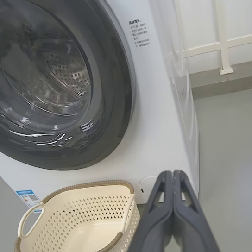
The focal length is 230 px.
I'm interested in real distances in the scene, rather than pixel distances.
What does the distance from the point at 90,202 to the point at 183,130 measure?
1.113 ft

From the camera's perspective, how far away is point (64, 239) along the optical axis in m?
0.636

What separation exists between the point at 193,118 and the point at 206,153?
0.141 metres

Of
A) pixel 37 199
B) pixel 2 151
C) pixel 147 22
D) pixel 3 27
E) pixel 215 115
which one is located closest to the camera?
pixel 147 22

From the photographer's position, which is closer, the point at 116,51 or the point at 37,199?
the point at 116,51

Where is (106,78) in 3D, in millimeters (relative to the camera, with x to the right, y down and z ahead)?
(-33, -86, 428)

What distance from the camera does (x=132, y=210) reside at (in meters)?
0.488

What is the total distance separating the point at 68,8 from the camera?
15.59 inches

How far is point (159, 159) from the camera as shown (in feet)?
1.749

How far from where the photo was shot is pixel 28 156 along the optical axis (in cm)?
58.5

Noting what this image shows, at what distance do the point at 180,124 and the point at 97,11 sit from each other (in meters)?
0.258

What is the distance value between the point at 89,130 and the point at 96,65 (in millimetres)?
145

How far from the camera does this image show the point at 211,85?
3.582ft

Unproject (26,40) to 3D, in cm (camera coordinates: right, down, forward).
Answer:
(-19.2, -16.8, 48.9)

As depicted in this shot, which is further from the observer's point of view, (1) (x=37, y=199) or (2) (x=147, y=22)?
(1) (x=37, y=199)

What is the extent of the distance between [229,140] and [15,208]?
80.9 cm

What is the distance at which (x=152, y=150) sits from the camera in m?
0.524

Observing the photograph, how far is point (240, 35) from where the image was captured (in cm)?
104.8

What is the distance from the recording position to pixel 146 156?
0.538 m

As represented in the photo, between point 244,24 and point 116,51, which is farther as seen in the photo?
point 244,24

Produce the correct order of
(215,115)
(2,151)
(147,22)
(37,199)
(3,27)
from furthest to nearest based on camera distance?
(215,115)
(37,199)
(2,151)
(3,27)
(147,22)

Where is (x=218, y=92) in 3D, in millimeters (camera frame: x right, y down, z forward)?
(466, -174, 1105)

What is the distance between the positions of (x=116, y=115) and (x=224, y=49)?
33.56 inches
